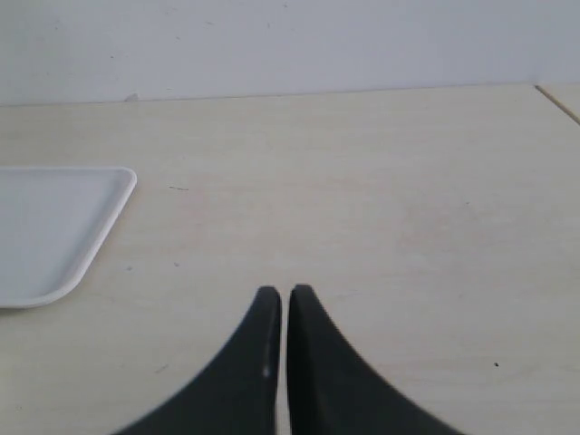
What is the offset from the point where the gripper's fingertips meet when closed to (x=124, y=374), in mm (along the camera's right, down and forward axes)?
(-108, 85, 179)

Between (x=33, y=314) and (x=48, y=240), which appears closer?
(x=33, y=314)

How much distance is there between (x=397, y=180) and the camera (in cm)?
47.6

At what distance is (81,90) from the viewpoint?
67.7 centimetres

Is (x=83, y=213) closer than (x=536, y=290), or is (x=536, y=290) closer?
(x=536, y=290)

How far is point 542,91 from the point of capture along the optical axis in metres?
0.658

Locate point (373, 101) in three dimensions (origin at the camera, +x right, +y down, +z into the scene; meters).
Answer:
(0.123, -0.141, 0.649)

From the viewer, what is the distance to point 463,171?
0.486 meters

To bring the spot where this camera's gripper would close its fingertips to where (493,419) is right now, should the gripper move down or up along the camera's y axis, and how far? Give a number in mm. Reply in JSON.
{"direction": "down", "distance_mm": 97}

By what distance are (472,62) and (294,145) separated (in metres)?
0.316

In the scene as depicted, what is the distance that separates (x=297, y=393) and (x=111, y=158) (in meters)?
0.508

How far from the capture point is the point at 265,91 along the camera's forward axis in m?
0.684

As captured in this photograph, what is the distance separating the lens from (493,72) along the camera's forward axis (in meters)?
0.672

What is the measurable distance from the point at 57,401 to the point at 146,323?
73mm

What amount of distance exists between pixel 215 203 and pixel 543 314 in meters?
0.300

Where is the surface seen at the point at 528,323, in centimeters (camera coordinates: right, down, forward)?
(17.0, 8.8, 32.0)

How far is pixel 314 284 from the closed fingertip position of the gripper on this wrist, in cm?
24.2

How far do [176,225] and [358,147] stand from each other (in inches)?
9.41

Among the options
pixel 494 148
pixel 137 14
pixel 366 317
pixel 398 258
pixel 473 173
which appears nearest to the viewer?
pixel 366 317

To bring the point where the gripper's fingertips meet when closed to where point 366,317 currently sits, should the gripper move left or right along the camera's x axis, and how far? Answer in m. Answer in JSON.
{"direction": "right", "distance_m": 0.058}

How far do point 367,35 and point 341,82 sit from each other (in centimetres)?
7.5

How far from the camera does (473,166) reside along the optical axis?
494 millimetres

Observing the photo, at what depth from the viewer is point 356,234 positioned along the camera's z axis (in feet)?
1.334

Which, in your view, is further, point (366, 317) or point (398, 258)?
point (398, 258)

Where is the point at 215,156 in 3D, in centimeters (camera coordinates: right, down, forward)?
(-8.8, -5.1, 53.6)

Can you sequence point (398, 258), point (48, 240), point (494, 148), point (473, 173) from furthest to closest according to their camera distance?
point (494, 148), point (473, 173), point (48, 240), point (398, 258)

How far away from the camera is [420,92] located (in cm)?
66.7
